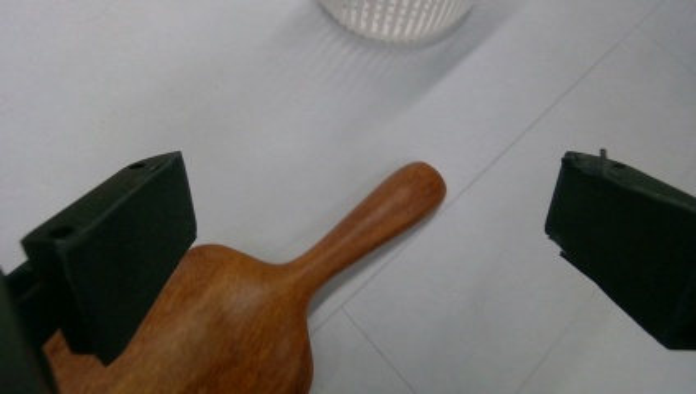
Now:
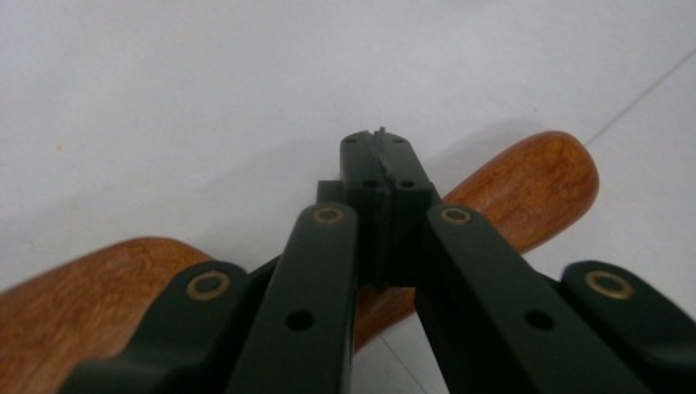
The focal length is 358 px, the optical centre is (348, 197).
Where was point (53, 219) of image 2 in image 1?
hidden
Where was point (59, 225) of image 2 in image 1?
hidden
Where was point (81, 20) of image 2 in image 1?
[175, 142]
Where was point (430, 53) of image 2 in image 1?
[368, 147]
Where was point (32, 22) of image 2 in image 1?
[150, 145]
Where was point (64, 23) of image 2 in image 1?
[167, 144]
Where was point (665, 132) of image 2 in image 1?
[513, 183]
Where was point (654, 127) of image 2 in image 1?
[506, 180]
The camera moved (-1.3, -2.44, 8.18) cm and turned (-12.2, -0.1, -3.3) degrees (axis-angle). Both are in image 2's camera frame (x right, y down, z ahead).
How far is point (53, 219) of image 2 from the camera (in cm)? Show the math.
In image 1: hidden, so can't triangulate
Depth ≈ 10.3 cm
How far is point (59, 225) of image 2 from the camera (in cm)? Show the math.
In image 1: hidden, so can't triangulate
Depth ≈ 10.3 cm
